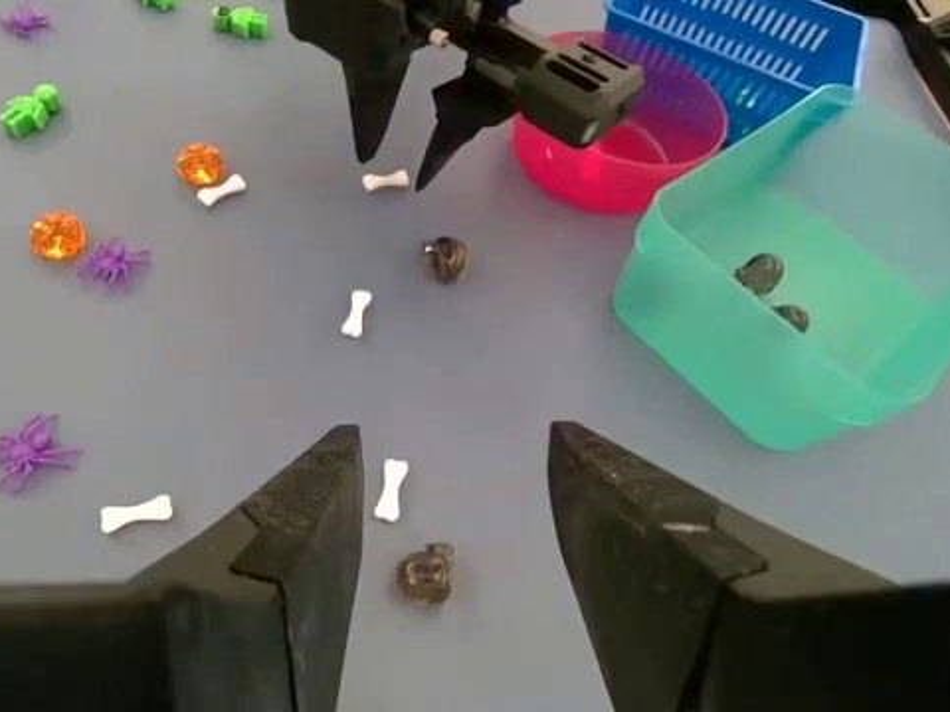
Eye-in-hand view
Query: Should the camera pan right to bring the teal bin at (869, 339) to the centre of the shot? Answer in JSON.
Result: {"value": "yes"}
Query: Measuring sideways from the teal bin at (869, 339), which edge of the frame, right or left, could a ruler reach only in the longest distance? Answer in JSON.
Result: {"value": "left"}
